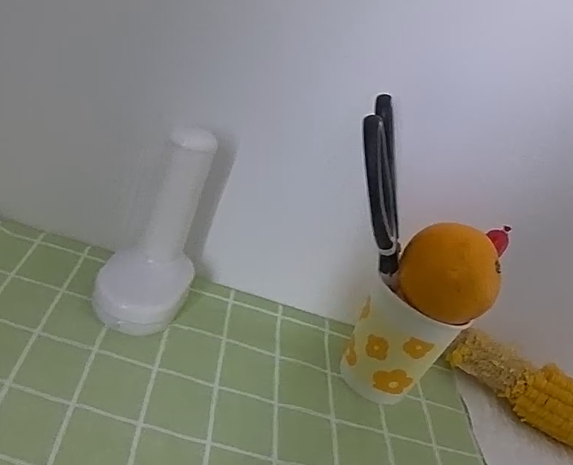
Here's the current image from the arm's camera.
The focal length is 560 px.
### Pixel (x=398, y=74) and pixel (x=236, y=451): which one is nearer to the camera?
pixel (x=236, y=451)

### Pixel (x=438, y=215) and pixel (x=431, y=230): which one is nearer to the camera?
pixel (x=431, y=230)

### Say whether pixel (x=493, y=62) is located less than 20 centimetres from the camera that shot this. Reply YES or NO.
NO

